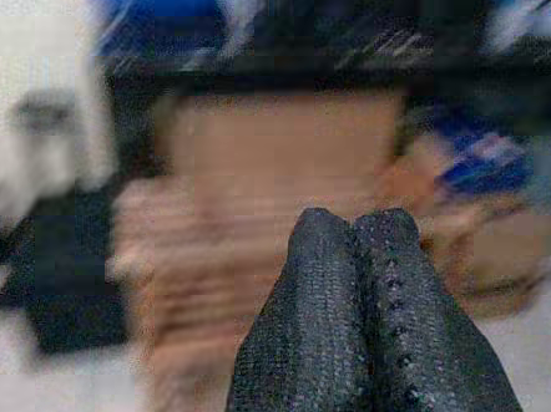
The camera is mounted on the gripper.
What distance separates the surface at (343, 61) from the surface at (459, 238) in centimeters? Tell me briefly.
About 38.2 cm, straight-line.

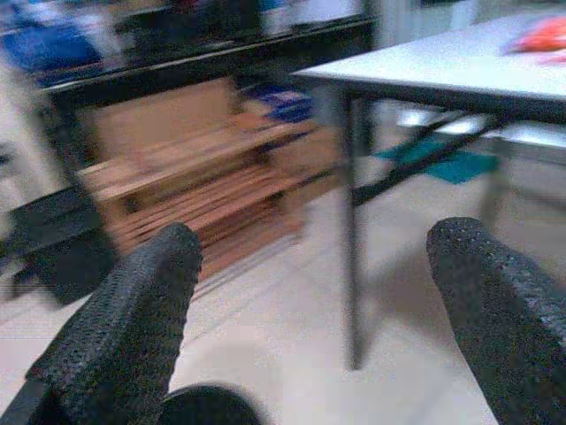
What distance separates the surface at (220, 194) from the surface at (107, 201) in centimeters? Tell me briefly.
About 37.6 cm, straight-line.

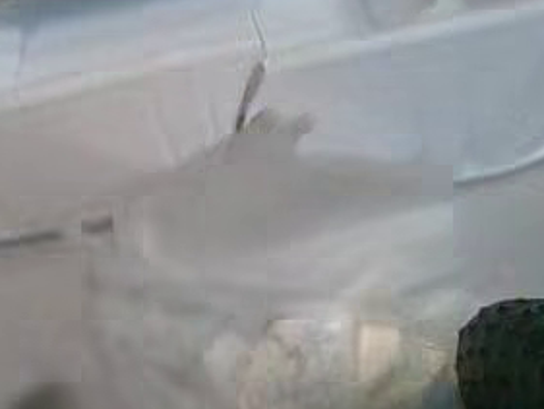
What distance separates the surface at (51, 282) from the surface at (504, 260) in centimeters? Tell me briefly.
About 8.7 cm, straight-line.

